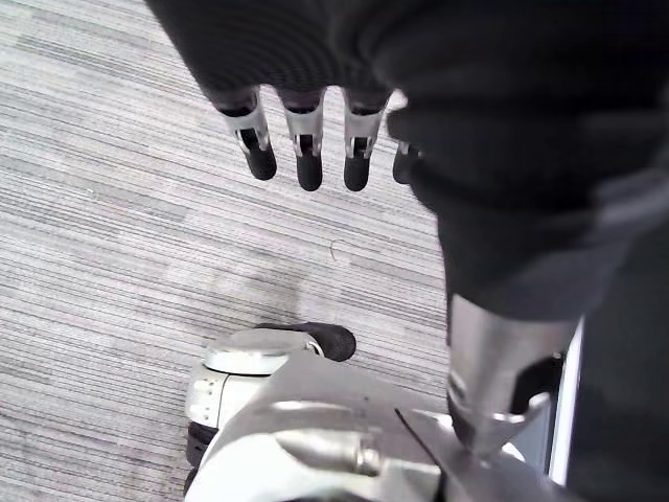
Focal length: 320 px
Question: Camera distance of the point at (310, 420) (millimetres)?
Answer: 120

Question: What's the depth to the point at (421, 184) (millimetres)?
Answer: 69

Question: Which is farther from the spot the photo was taken from, the point at (513, 366) or the point at (171, 77)?
Answer: point at (171, 77)

Question: farther from camera: the point at (507, 355) or the point at (116, 194)?
Answer: point at (116, 194)

Question: How much is the distance from the point at (171, 77) to the point at (421, 184) (millimetres)?
Answer: 717

Question: How much distance separates the camera from the point at (171, 124) (millimetres)?
Answer: 588

